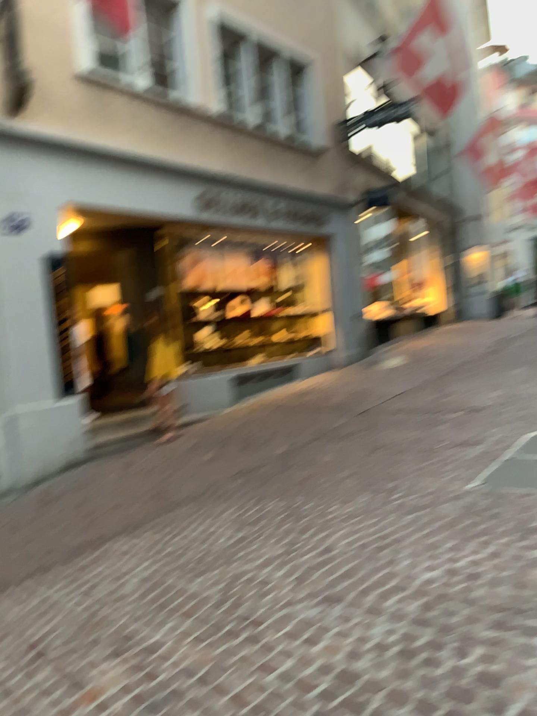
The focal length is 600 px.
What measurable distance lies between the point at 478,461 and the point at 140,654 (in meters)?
2.77

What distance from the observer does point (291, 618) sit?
107 inches

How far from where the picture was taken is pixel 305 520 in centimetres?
396

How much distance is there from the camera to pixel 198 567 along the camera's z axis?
357 cm

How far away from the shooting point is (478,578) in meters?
2.70

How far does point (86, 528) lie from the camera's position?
4816mm

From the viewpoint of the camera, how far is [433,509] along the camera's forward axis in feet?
12.0

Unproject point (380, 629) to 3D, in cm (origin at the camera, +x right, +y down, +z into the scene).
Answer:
(47, 116, 247)

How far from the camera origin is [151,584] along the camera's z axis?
11.4ft

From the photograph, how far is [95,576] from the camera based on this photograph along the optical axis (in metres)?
3.79

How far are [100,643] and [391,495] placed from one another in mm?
2069

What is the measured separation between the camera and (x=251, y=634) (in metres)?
2.65

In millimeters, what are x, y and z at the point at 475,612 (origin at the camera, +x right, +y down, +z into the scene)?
(855, 1078, 2449)

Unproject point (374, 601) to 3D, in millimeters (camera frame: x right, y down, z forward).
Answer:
(487, 1137, 2699)
